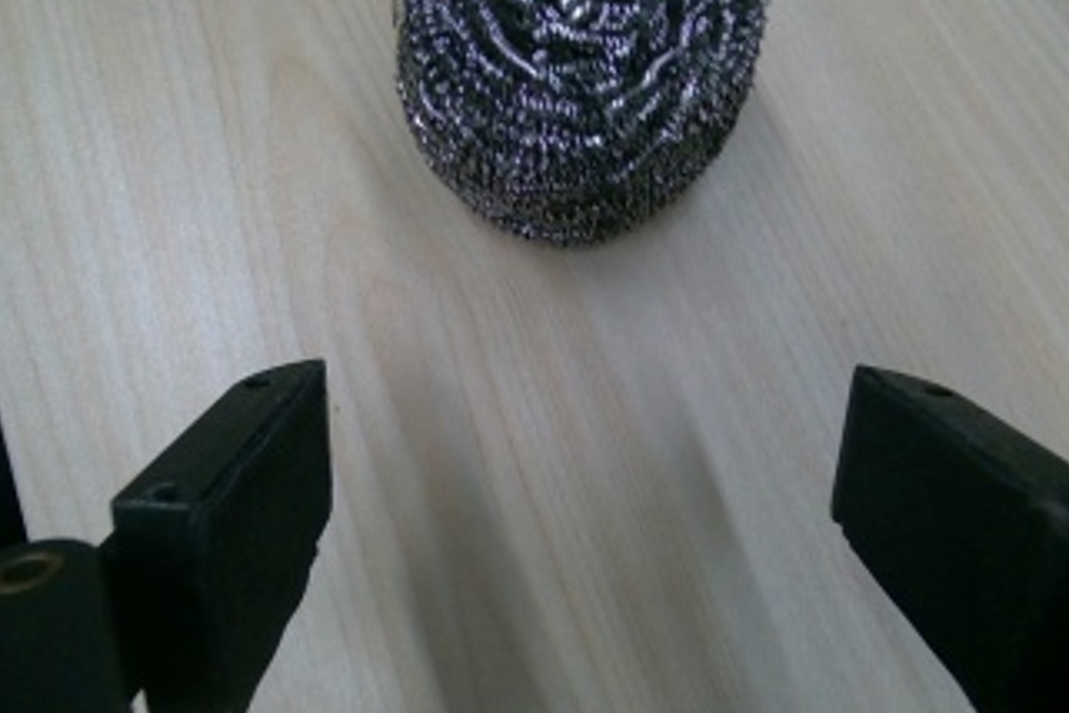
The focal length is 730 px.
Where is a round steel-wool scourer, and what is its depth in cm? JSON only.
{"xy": [577, 51], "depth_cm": 10.3}
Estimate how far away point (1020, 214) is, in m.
0.142
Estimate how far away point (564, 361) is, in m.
0.135
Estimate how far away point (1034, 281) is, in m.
0.139
